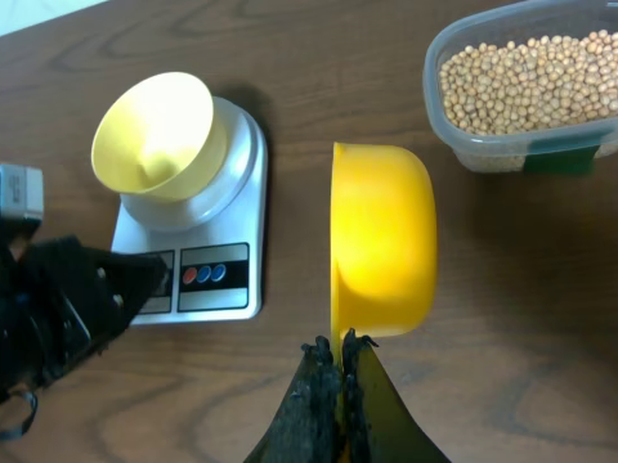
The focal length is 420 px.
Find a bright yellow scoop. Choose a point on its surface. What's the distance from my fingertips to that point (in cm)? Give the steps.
Where the fingertips would meet: at (325, 382), depth ≈ 9.5 cm
Bright yellow scoop: at (384, 214), depth ≈ 10.1 cm
Forward = object depth − fingertip depth = 10.1 − 9.5 = 0.6 cm
Right of the fingertips ≈ 1.4 cm
Down from the fingertips ≈ -3.8 cm
Distance = √(forward² + right² + down²) = √(0.6² + 1.4² + (-3.8)²) = 4.1 cm
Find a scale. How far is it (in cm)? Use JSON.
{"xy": [204, 232], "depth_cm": 36.6}
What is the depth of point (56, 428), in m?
0.361
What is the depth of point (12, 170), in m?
0.259
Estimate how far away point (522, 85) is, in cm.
29.8
